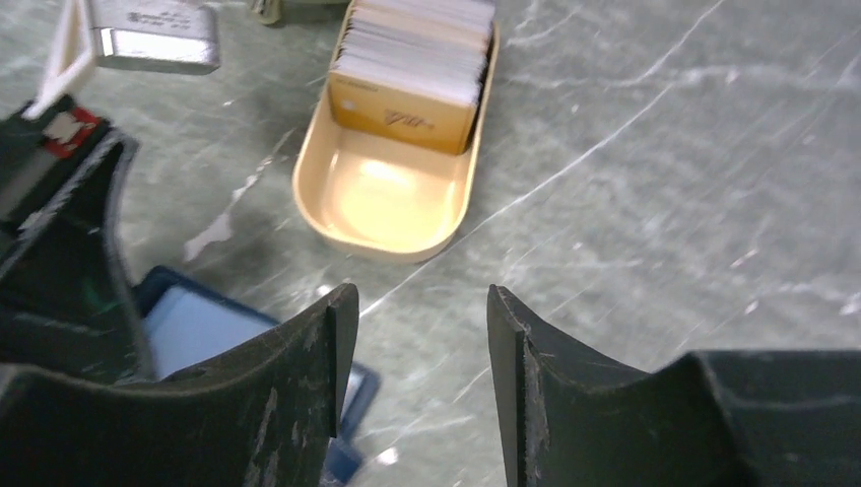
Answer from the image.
The tan dish at pixel column 381, row 190 within 22 cm of the fingers' ends? Answer: Yes.
